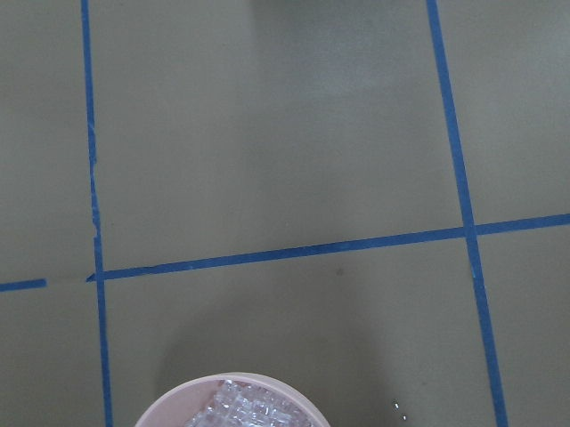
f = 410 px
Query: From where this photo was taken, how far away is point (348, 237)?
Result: Around 424 mm.
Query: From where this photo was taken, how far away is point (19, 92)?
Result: Around 525 mm.
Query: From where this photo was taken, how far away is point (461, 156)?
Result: Around 409 mm.
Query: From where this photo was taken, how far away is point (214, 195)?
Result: Around 458 mm.
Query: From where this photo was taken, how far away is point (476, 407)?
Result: Around 385 mm.
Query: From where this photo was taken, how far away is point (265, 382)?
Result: Around 332 mm.
